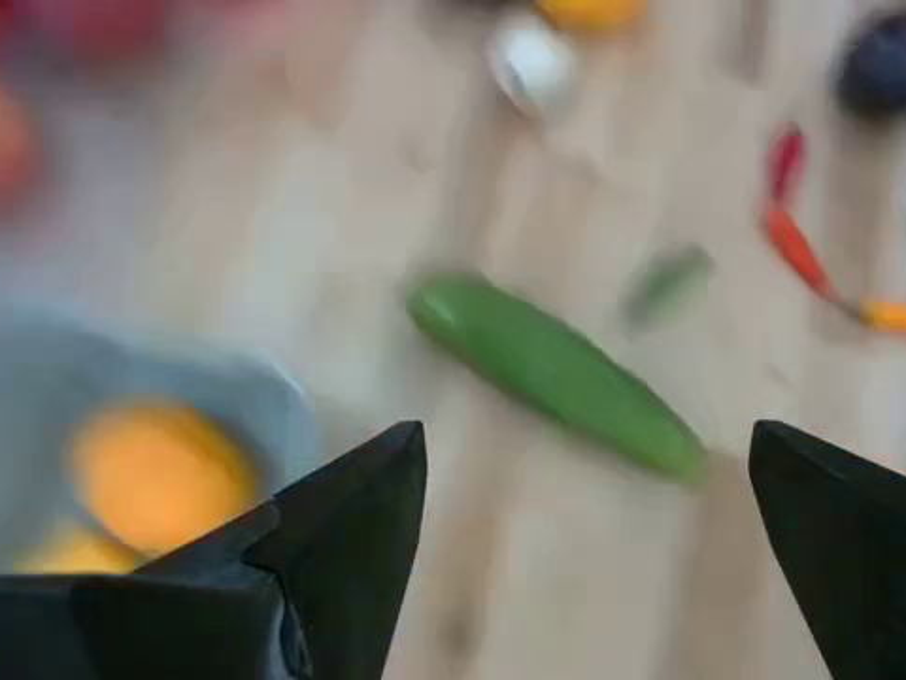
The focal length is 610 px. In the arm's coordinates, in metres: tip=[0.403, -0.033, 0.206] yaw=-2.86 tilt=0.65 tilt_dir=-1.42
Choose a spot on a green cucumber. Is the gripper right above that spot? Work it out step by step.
Green cucumber: pixel (508, 339)
Going straight down, the gripper lands at: (513, 503)
Gap right in the image ≈ -0.006 m
Gap up in the image ≈ 0.074 m
Image right, in the arm's axes = (cos(yaw), sin(yaw)) = (cos(-2.86), sin(-2.86)) = (-0.961, -0.278)
Image up, in the arm's axes = (-sin(yaw), cos(yaw)) = (0.278, -0.961)
Move = gap right * image right + gap up * image up = -0.006 * (-0.961, -0.278) + 0.074 * (0.278, -0.961) = (0.026, -0.069) m
Target = tip + move = (0.403, -0.033) + (0.026, -0.069) = (0.429, -0.102) m
Distance to move = sqrt(0.026^2 + (-0.069)^2) = 0.074 m
Lined up (within 0.02 m)? 0.074 >= 0.02, so no
